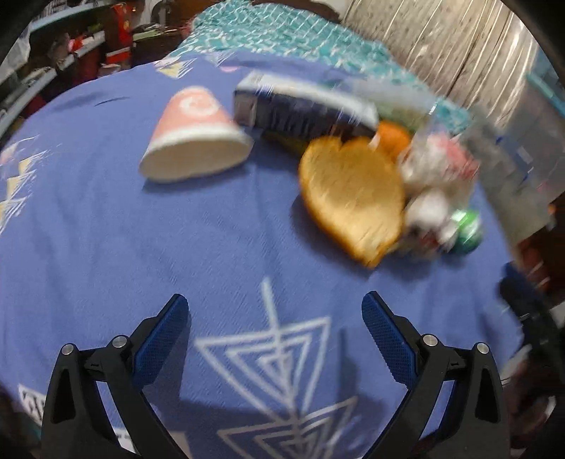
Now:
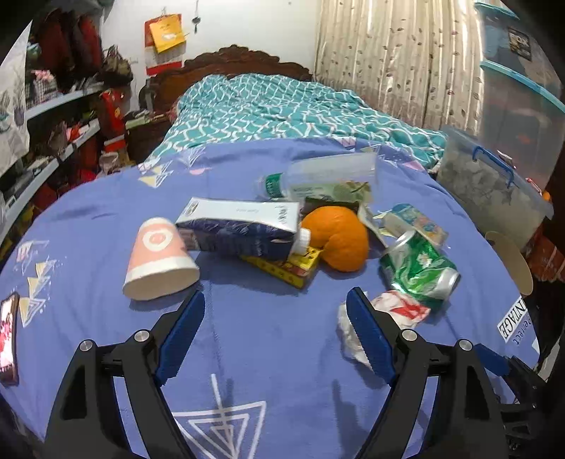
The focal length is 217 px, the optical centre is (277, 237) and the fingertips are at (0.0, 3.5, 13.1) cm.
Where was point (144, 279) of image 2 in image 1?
[180, 146]
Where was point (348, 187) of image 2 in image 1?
[405, 114]
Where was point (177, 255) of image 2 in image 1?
[225, 125]
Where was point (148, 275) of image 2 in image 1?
[187, 142]
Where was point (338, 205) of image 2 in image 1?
[398, 125]
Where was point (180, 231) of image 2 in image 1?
[236, 99]
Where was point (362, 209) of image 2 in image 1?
[416, 137]
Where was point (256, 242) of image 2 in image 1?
[331, 130]
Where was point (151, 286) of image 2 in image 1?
[183, 160]
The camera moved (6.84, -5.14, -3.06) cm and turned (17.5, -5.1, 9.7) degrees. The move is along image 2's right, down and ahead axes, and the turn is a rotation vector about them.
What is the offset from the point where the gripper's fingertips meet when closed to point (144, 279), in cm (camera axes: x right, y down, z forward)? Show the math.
Same point in image 1: (180, 146)
Lens distortion: too large to triangulate
Estimated depth ≈ 18.4 cm
Right of the camera ≈ -13.2 cm
Down from the camera ≈ 4.2 cm
From the fingertips = (right, down, depth) − fingertips = (-13.2, 4.2, 18.4) − (0.0, 3.5, 13.1) = (-13.2, 0.7, 5.3) cm
Would the fingertips close on that exact spot? no
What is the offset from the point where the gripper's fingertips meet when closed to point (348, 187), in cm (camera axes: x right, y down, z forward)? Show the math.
Same point in image 1: (405, 114)
Lens distortion: too large to triangulate
Estimated depth ≈ 25.9 cm
Right of the camera ≈ 9.0 cm
Down from the camera ≈ -6.3 cm
From the fingertips = (right, down, depth) − fingertips = (9.0, -6.3, 25.9) − (0.0, 3.5, 13.1) = (9.0, -9.8, 12.8) cm
Would the fingertips close on that exact spot? no
